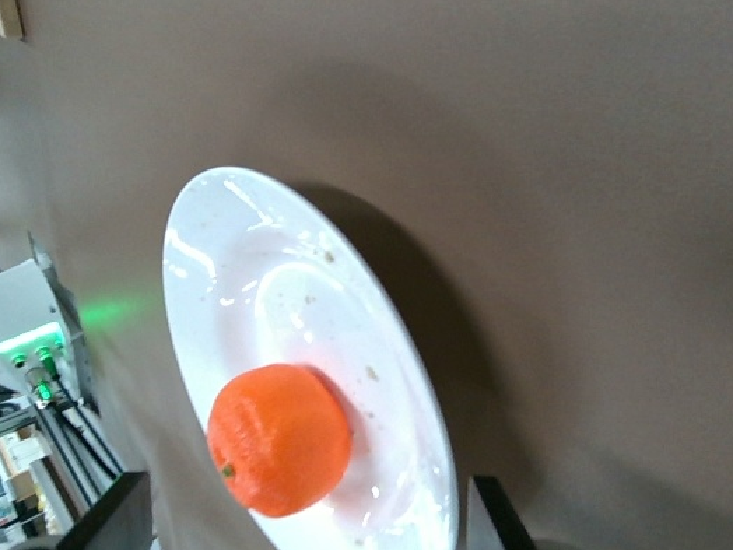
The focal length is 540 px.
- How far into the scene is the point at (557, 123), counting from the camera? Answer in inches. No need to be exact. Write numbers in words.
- Six inches
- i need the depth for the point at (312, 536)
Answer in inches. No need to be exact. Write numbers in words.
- Eleven inches
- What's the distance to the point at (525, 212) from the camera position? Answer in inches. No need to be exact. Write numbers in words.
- Seven inches
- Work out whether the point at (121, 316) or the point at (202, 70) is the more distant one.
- The point at (121, 316)
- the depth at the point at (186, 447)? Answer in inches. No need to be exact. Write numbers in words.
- Nineteen inches
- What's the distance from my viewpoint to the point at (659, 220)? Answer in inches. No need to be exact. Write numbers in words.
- Six inches
